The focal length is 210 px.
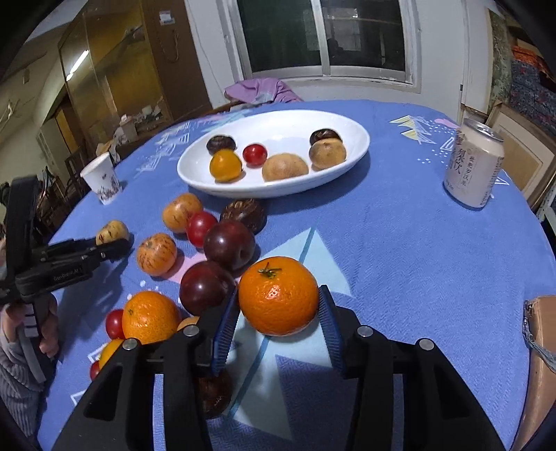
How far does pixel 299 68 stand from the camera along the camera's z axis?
107.8cm

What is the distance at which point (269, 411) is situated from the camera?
0.310 feet

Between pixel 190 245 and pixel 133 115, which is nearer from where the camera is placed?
pixel 190 245

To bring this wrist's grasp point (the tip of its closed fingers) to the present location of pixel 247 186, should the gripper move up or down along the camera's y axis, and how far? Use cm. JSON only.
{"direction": "up", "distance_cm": 7.9}

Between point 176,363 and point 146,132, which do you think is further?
point 146,132

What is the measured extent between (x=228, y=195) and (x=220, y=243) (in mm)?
65

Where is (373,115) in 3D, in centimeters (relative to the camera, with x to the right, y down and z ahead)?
(19.9, -25.7, 36.8)

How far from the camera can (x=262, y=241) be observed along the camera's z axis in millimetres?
186

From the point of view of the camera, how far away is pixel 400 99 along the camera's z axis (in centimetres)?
93.0

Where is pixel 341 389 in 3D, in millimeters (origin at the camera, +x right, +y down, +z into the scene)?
(36, 89, 98)

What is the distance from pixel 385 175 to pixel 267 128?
0.734 feet

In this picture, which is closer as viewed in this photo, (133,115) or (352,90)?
(352,90)

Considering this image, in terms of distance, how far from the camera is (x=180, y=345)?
0.065m

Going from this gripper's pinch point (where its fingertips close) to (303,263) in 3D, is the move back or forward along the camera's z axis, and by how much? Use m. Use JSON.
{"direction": "forward", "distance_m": 0.035}

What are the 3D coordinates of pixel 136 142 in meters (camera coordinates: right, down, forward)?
(-0.858, -0.567, 0.977)

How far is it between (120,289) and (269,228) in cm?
16.9

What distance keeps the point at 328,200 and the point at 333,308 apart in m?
0.138

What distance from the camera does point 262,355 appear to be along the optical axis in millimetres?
121

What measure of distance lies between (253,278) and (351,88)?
1.350 metres

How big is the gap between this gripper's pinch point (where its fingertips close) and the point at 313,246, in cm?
5.9

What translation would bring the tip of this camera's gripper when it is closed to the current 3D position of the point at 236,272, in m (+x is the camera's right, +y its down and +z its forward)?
(-0.035, -0.008, 0.038)

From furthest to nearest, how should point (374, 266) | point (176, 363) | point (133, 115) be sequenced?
point (133, 115), point (374, 266), point (176, 363)

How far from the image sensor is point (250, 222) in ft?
0.602

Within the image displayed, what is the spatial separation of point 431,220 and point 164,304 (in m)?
0.238

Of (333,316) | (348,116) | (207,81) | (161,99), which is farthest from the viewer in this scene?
(207,81)

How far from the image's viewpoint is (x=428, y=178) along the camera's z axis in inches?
8.41

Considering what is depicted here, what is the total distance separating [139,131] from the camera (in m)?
1.076
